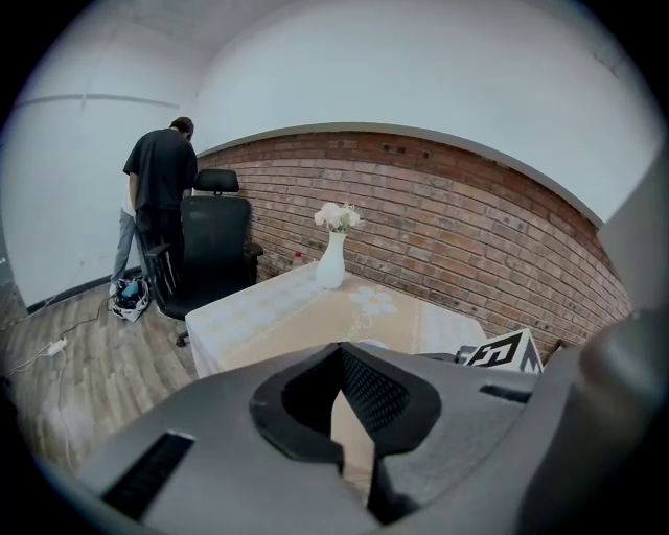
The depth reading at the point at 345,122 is fifty-seven centimetres.
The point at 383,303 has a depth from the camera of fifty-four centimetres.
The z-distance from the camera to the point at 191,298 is seventy-three centimetres.
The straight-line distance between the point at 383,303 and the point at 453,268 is forty-three centimetres.
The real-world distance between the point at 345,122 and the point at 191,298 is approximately one hundred twenty-three centimetres.
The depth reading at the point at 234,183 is ninety-eight centimetres.
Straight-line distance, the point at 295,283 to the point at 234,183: one hundred one centimetres.
